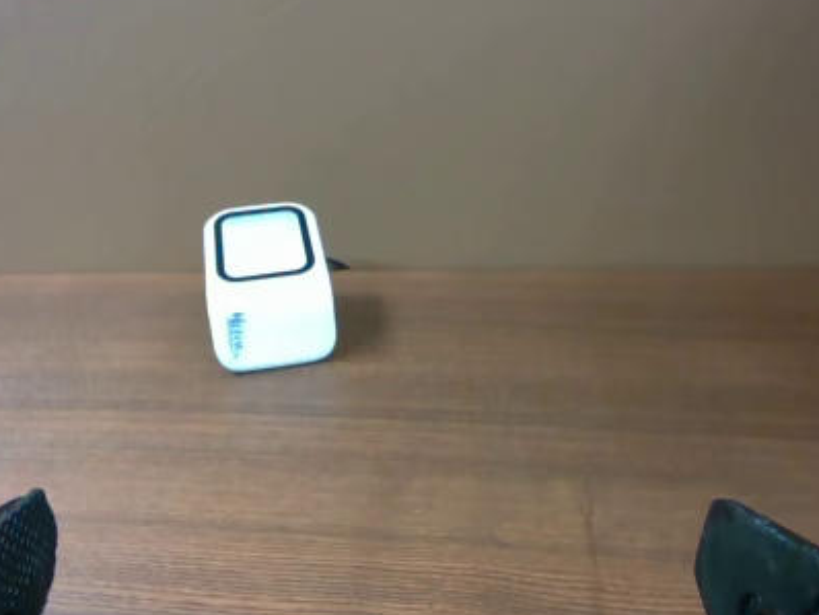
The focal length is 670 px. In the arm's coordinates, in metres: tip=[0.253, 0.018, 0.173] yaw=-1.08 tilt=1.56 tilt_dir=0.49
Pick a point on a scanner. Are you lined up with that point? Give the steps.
Scanner: at (270, 284)
Going straight down, the gripper lands: below the picture
Gap right in the picture: about -0.083 m
Gap up in the picture: about 0.357 m
Picture right, in the arm's axes = (cos(yaw), sin(yaw)) = (cos(-1.08), sin(-1.08)) = (0.471, -0.882)
Picture up, in the arm's axes = (-sin(yaw), cos(yaw)) = (0.882, 0.471)
Move = gap right * picture right + gap up * picture up = -0.083 * (0.471, -0.882) + 0.357 * (0.882, 0.471) = (0.276, 0.241) m
New position = tip + move = (0.253, 0.018) + (0.276, 0.241) = (0.529, 0.259) m
Length of the move = sqrt(0.276^2 + 0.241^2) = 0.366 m
Lined up (within 0.02 m)? 0.366 >= 0.02, so no
